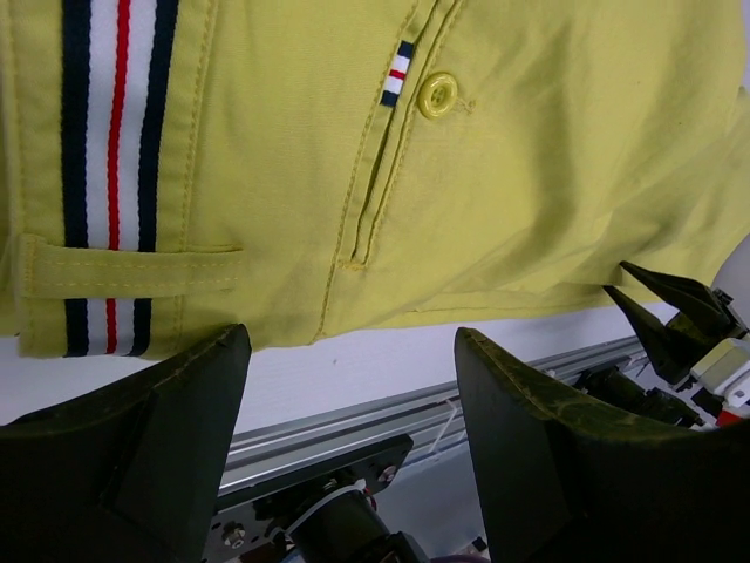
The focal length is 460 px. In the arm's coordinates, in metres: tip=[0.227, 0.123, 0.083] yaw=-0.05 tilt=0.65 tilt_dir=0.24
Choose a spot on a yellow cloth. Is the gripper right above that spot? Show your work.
Yellow cloth: pixel (590, 149)
Where the gripper would land: (302, 288)
Gap right in the picture ≈ 0.132 m
Gap up in the picture ≈ 0.026 m
Picture right, in the arm's axes = (cos(yaw), sin(yaw)) = (cos(-0.05), sin(-0.05)) = (0.999, -0.050)
Picture up, in the arm's axes = (-sin(yaw), cos(yaw)) = (0.050, 0.999)
Move = gap right × picture right + gap up × picture up = 0.132 × (0.999, -0.050) + 0.026 × (0.050, 0.999) = (0.133, 0.019) m
Target = tip + move = (0.227, 0.123) + (0.133, 0.019) = (0.360, 0.142) m
Distance to move = √(0.133² + 0.019²) = 0.134 m
Lined up (within 0.02 m)? 0.134 ≥ 0.02, so no
